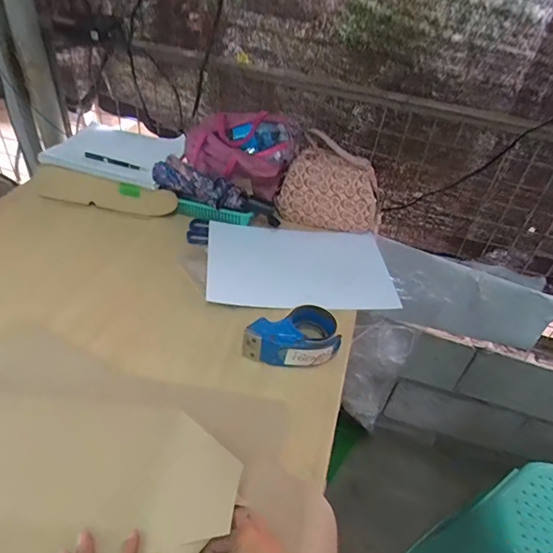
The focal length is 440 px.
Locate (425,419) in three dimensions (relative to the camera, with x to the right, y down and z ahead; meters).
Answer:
(0.553, 0.531, 1.619)

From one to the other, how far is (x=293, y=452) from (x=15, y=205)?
865 mm

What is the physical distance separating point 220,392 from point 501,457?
4.659ft

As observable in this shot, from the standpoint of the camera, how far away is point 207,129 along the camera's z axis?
1.022 meters

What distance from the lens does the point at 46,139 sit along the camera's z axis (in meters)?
1.220

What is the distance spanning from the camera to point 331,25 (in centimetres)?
99.5

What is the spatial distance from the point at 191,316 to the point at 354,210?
46.4 cm

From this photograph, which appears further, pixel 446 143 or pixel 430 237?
pixel 430 237

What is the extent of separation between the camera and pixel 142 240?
0.994 meters

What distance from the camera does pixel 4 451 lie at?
1.731ft

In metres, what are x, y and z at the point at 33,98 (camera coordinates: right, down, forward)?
(-0.649, -0.475, 1.166)

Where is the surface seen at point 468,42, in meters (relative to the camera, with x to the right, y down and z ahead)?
(0.454, -0.551, 1.031)

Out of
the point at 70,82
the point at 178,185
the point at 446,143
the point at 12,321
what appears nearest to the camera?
the point at 12,321

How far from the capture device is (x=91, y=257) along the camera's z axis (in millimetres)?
959

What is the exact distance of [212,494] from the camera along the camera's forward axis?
18.17 inches

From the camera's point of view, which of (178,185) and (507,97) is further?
(507,97)

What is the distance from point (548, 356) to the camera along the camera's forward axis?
137.1cm

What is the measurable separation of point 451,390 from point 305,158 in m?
0.975

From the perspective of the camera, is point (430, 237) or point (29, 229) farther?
point (430, 237)

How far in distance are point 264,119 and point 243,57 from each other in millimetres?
144

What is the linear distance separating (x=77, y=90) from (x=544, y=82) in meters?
1.236

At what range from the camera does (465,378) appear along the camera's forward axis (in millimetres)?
1456

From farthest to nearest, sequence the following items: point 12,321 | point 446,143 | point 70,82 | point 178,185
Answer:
point 70,82
point 446,143
point 178,185
point 12,321
